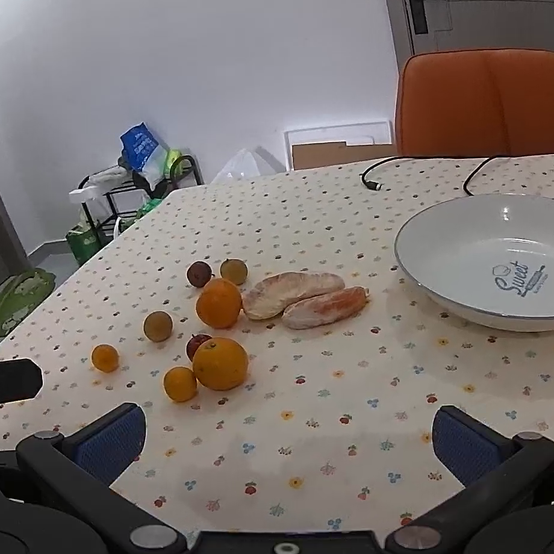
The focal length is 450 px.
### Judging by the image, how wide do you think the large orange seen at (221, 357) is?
39 mm.

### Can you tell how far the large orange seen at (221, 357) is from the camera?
309 mm.

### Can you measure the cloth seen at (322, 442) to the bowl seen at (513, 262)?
241 mm.

